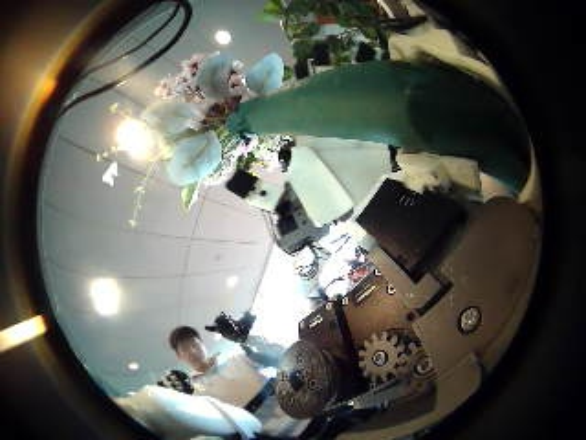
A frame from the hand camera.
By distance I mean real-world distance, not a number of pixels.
line length point (184, 250) to point (209, 255): 1.6 ft
depth at point (196, 248): 6.1 ft
depth at point (215, 252): 7.1 ft
point (209, 255) minus point (193, 230) depth: 1.1 ft
point (196, 248) / point (233, 281) distance: 4.3 ft
point (233, 281) to point (184, 250) depth separation: 3.6 ft
